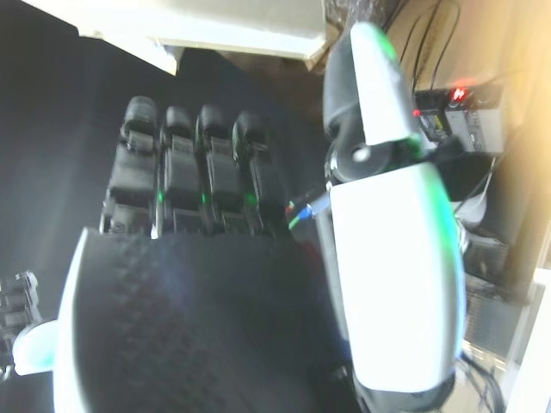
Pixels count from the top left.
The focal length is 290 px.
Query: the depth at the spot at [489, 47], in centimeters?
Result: 51.9 cm
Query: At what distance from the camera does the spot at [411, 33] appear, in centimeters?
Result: 65.3 cm
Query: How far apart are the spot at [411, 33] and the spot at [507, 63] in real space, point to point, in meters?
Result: 0.235 m
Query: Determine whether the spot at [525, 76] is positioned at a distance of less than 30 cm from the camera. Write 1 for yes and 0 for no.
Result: 0
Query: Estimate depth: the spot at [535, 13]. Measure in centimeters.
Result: 53.2 cm
